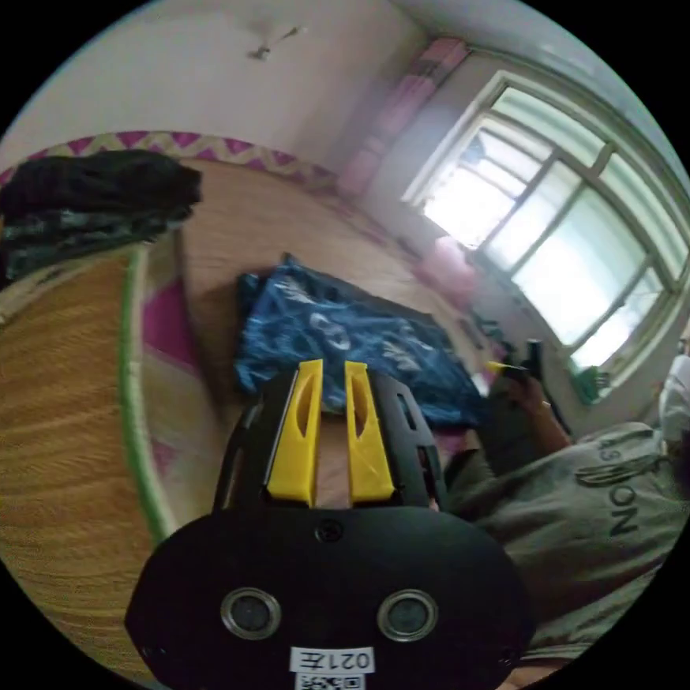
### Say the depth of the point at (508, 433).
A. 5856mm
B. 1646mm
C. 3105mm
B.

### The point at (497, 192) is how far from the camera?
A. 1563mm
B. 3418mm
A.

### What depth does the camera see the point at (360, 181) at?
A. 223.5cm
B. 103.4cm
A.

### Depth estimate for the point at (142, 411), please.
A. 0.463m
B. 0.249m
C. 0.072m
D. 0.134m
B.

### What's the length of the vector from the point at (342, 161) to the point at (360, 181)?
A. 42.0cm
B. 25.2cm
A.

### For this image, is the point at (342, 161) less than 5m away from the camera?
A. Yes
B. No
A.

